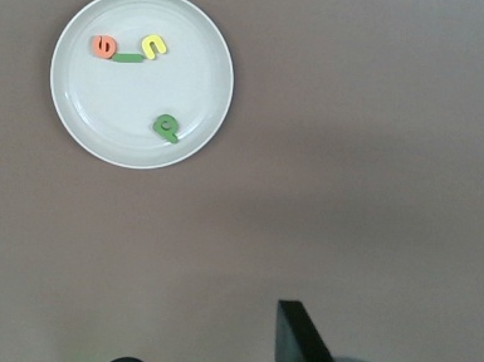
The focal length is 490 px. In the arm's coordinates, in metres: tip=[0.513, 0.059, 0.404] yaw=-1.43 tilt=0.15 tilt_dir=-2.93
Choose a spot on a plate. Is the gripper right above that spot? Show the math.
Plate: pixel (143, 113)
Going straight down, the gripper lands at: (153, 94)
Offset right in the image: about -0.011 m
Offset up in the image: about -0.022 m
Image right, in the arm's axes = (cos(yaw), sin(yaw)) = (cos(-1.43), sin(-1.43)) = (0.140, -0.990)
Image up, in the arm's axes = (-sin(yaw), cos(yaw)) = (0.990, 0.140)
Move = offset right * image right + offset up * image up = -0.011 * (0.140, -0.990) + (-0.022) * (0.990, 0.140) = (-0.023, 0.008) m
Goal = tip + move = (0.513, 0.059) + (-0.023, 0.008) = (0.490, 0.067) m
Length of the move = sqrt((-0.023)^2 + 0.008^2) = 0.024 m
Lined up (within 0.02 m)? 0.024 >= 0.02, so no
